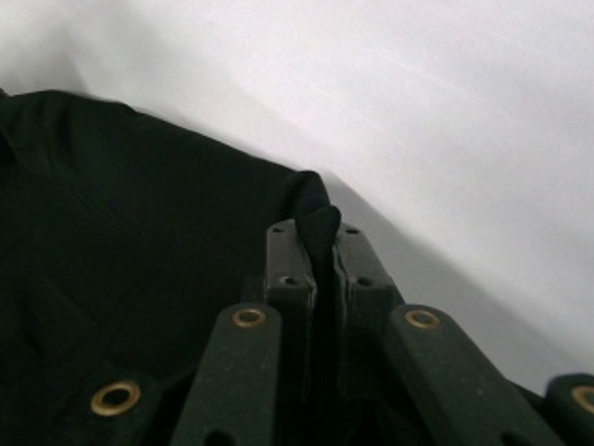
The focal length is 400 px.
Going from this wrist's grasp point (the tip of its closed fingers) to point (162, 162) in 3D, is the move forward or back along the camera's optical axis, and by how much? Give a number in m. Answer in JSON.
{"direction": "forward", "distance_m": 0.044}

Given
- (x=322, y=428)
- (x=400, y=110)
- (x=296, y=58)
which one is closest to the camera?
(x=322, y=428)

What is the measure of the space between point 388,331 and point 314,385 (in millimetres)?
25

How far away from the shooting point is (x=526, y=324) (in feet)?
0.306

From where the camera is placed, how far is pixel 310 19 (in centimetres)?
15.9

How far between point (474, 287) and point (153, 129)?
13.4 centimetres

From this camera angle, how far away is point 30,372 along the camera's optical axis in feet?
0.454

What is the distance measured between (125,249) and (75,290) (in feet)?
0.086

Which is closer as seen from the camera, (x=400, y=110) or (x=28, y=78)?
(x=400, y=110)

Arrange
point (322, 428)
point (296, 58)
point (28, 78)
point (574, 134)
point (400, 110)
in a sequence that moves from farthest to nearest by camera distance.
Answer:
point (28, 78) → point (296, 58) → point (400, 110) → point (574, 134) → point (322, 428)

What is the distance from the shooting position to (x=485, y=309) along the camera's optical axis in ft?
0.319

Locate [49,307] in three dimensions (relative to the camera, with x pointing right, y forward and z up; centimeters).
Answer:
(-9.7, 15.2, -3.3)

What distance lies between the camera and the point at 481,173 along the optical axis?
0.110 meters

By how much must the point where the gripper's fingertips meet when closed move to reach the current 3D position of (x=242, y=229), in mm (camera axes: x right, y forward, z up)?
(-19, 13, 4)

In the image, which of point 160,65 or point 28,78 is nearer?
point 160,65

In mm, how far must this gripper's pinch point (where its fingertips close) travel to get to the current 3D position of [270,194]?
21

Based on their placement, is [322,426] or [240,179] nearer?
[322,426]

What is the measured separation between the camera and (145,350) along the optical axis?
0.124 m

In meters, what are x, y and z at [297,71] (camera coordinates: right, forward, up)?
(0.000, 0.151, 0.057)

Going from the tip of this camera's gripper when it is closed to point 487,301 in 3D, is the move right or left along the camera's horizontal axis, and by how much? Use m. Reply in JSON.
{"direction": "right", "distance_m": 0.043}

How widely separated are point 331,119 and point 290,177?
1.08 inches

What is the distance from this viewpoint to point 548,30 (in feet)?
0.390

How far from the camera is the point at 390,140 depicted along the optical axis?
0.125m

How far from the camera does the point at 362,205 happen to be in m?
0.120

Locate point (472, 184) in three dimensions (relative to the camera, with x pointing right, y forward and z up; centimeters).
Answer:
(4.6, 11.0, 1.0)

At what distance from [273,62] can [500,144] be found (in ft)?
0.292
